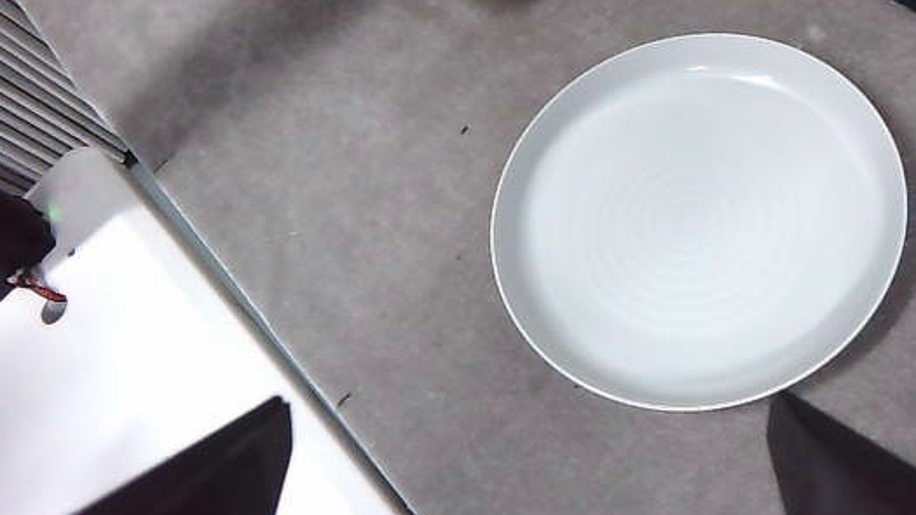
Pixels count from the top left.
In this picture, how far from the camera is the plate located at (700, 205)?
37.2 centimetres
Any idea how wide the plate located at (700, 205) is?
18.4 centimetres
